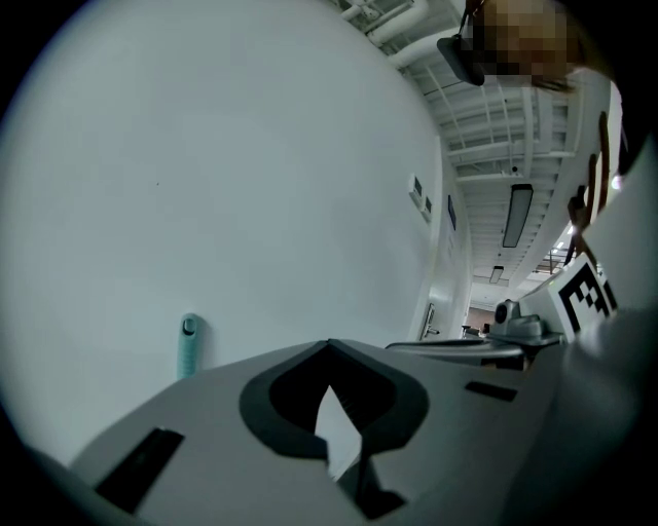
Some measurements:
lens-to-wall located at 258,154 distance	182 millimetres
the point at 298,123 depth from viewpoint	210 millimetres
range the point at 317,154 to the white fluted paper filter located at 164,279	not visible
